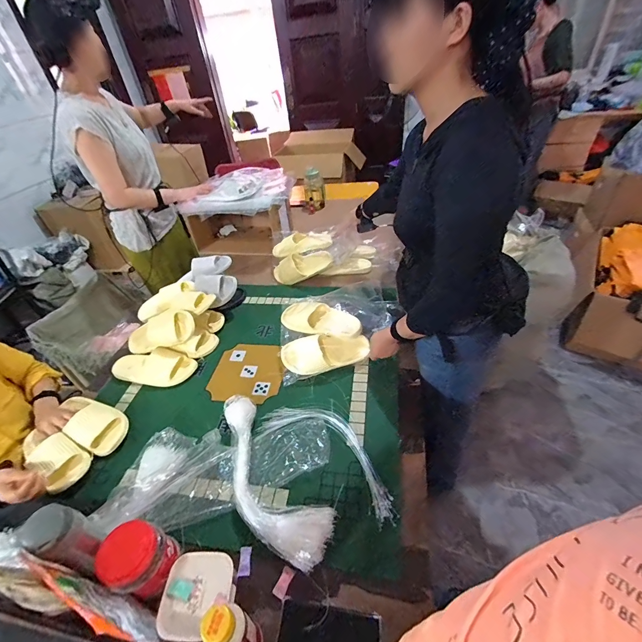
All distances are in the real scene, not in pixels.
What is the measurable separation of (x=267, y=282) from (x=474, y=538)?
4.026ft

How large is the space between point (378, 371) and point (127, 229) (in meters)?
1.258

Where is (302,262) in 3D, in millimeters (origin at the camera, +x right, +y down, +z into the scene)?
(-73, -225, 1224)

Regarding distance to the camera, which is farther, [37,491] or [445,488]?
[445,488]

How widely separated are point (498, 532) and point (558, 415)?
668 millimetres

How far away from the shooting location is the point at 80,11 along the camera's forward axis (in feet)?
3.415

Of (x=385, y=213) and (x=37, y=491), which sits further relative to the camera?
(x=385, y=213)

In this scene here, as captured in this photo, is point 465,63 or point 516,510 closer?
point 465,63

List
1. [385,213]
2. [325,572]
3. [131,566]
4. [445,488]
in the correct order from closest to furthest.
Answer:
[131,566]
[325,572]
[385,213]
[445,488]

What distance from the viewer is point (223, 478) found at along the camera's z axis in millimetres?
710

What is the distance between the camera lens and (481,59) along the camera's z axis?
555mm

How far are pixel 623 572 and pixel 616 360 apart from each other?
206.5 cm

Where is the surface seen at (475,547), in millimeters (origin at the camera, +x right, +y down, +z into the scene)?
(540, 793, 1111)

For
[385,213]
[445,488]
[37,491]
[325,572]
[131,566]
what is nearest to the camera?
[131,566]

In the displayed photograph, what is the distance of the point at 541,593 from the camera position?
206mm

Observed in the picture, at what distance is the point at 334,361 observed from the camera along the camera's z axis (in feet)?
3.002

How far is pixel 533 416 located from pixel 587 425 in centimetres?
24.1

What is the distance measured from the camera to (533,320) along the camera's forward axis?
1745 millimetres

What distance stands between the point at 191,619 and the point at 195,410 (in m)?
0.453

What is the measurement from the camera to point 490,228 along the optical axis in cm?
72.3

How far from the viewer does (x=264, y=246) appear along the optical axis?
1.674 meters

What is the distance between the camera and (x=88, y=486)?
733 mm

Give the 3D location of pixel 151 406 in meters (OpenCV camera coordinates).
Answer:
(-0.470, 0.237, 0.883)
